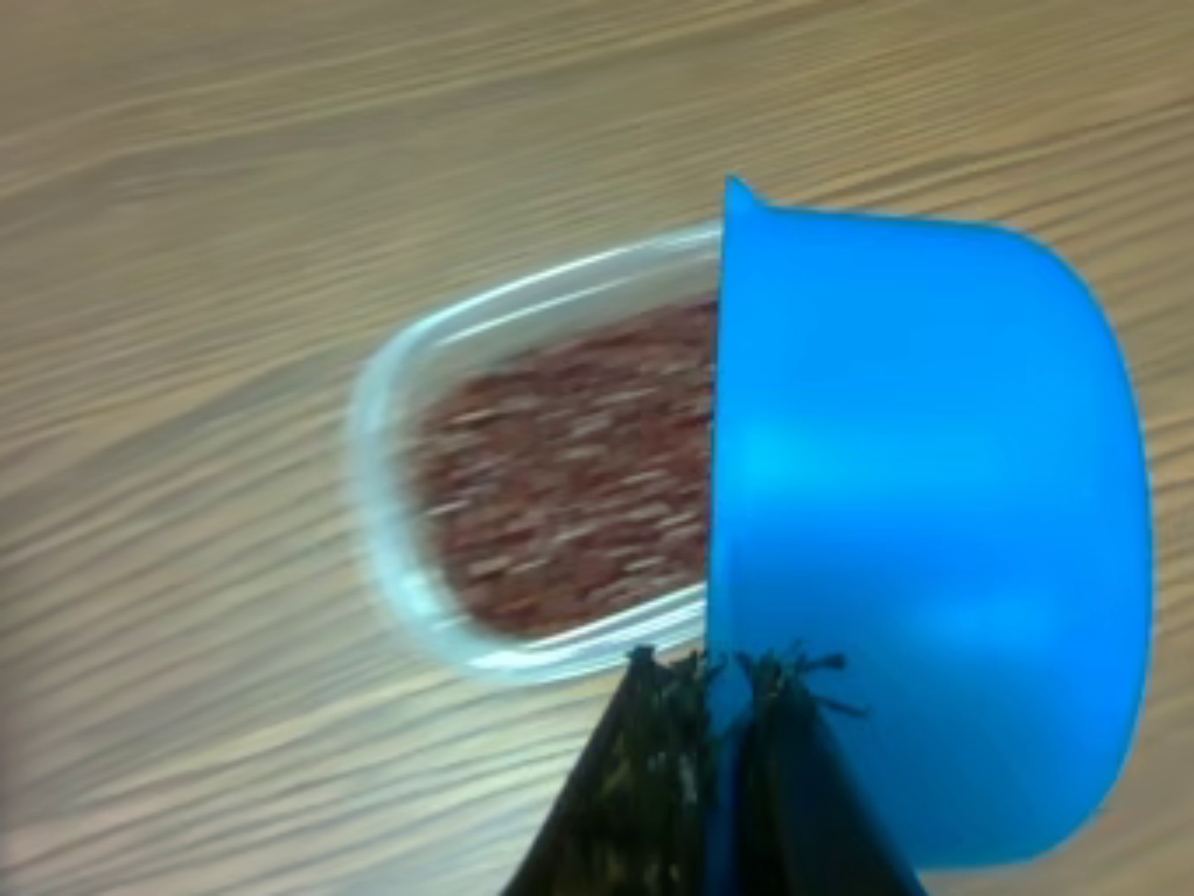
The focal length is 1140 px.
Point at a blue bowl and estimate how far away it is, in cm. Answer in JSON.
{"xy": [929, 428], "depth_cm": 9.8}
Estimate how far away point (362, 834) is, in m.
0.361
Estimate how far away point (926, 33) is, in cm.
48.3
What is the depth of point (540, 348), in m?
0.378
